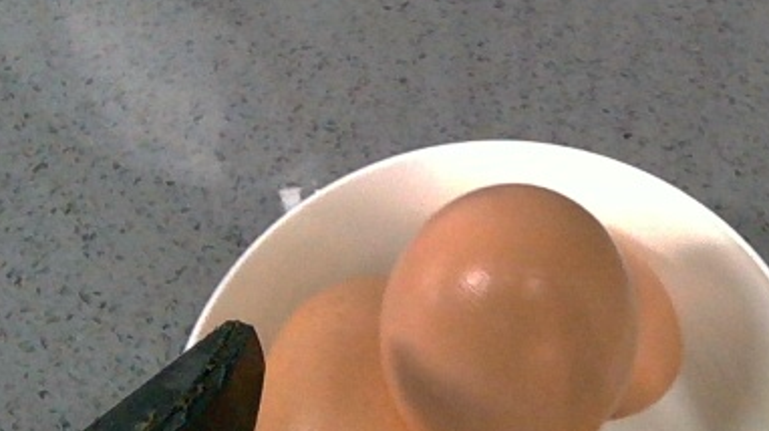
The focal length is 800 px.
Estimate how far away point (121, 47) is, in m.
0.281
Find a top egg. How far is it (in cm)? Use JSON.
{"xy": [510, 317], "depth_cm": 11.6}
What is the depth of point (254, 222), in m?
0.227
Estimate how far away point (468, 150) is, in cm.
17.9
